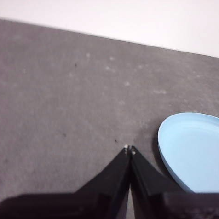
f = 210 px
The lateral correction needed for the plate seen at (218,158) is to the right.
The vertical component of the plate seen at (218,158)'s offset from the gripper axis, in the wrist image, is eleven centimetres down.
Only counting the approach direction, the plate seen at (218,158) is forward of the fingertip plane by seventeen centimetres.
